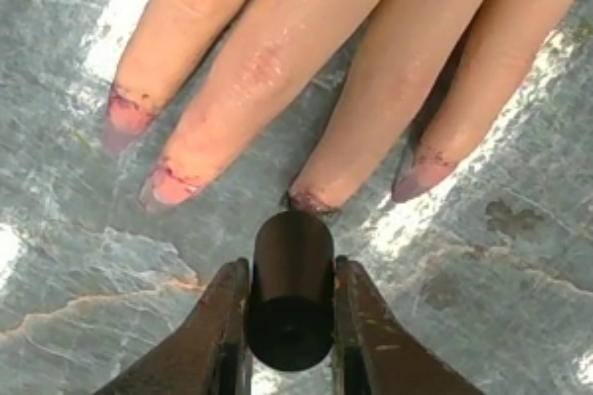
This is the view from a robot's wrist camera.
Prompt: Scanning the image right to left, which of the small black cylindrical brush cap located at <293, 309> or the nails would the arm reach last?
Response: The nails.

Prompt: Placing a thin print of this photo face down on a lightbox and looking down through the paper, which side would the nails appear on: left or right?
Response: Right.

